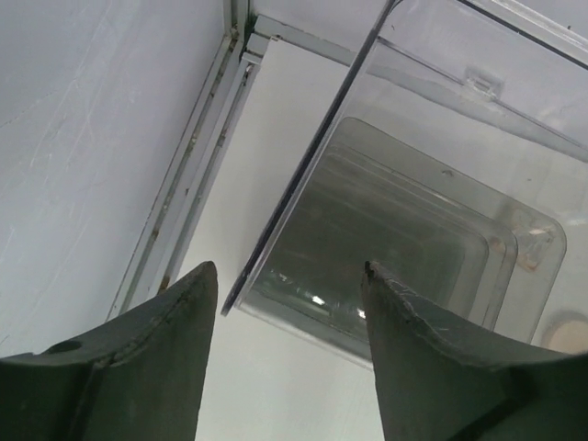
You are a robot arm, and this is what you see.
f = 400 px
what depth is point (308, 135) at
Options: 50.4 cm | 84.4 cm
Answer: 50.4 cm
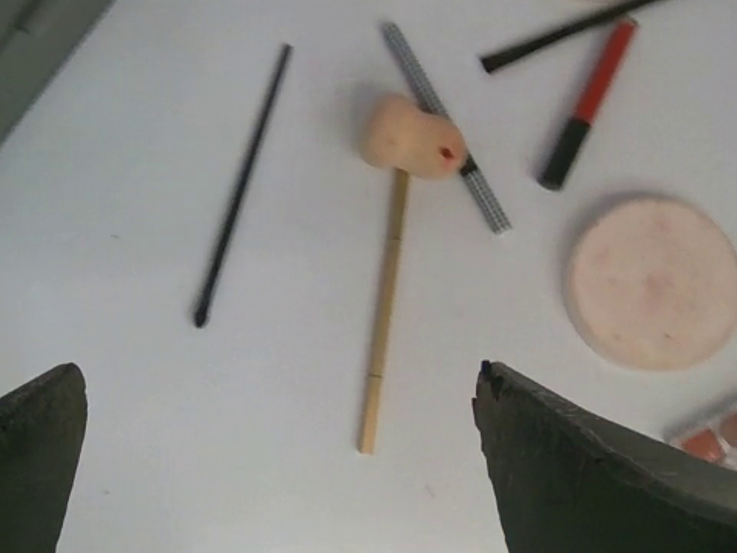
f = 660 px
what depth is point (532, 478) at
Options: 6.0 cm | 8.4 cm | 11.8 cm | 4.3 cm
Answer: 11.8 cm
